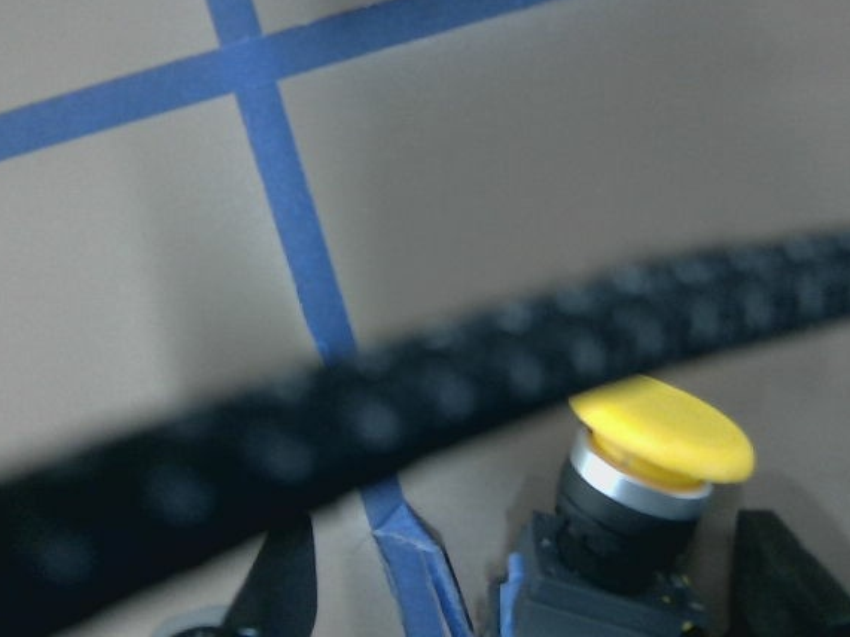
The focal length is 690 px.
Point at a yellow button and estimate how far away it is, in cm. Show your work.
Position in the image: (661, 435)
Endpoints: (577, 397), (751, 474)
Span in the image = sqrt((751 - 577)^2 + (474 - 397)^2) = 190 px
Actual span ≈ 3.7 cm
Distance from the camera = focal length * actual span / span in the image = 690 * 3.7 / 190 = 13.4 cm
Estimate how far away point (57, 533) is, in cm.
14.9
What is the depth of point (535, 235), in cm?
16.0
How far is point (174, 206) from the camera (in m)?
0.161
